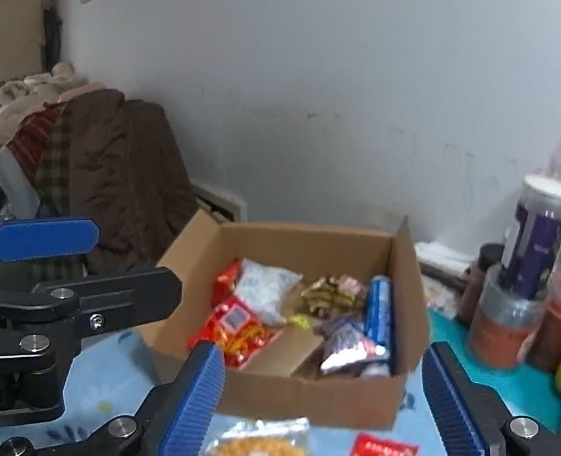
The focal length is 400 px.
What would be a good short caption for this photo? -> Gripper facing an open box of packets
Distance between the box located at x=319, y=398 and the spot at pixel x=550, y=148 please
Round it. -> 17 inches.
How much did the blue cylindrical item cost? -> Can't tell from the photo
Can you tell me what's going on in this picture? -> A black and blue gripper is in front of an open cardboard box holding colorful packets and a blue cylinder, with more packets in front, jars to the right and a pile of clothes or fabric at the left.
